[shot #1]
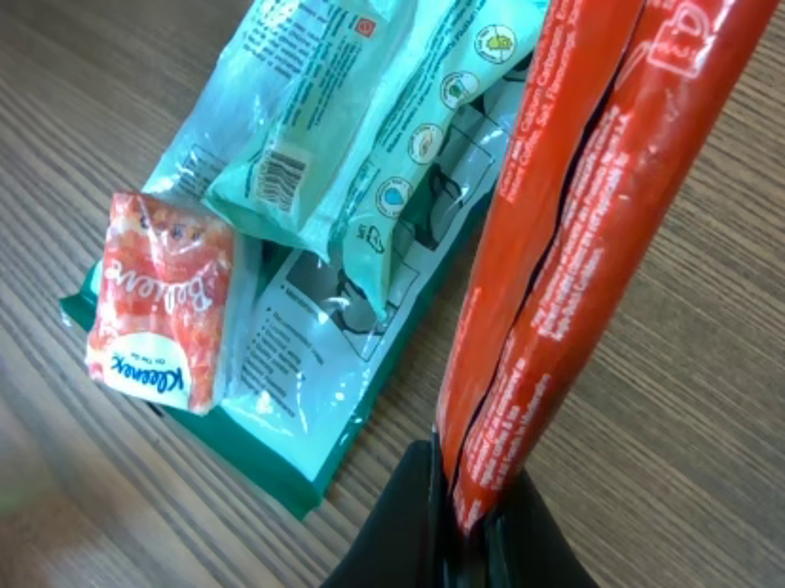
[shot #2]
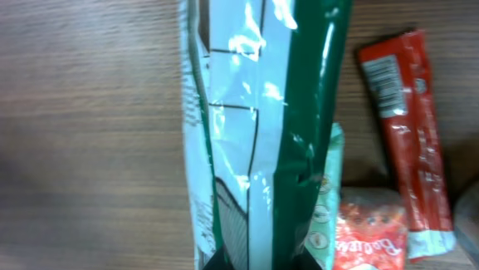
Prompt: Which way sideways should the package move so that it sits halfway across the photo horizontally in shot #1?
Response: right

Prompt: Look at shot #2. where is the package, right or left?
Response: right

